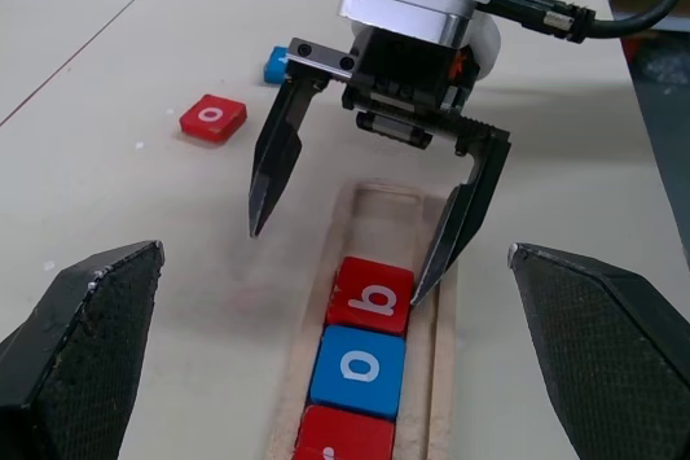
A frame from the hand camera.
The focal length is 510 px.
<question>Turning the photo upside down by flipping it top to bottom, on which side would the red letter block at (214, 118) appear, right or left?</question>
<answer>left</answer>
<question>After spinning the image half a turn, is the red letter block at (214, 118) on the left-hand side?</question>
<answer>no</answer>
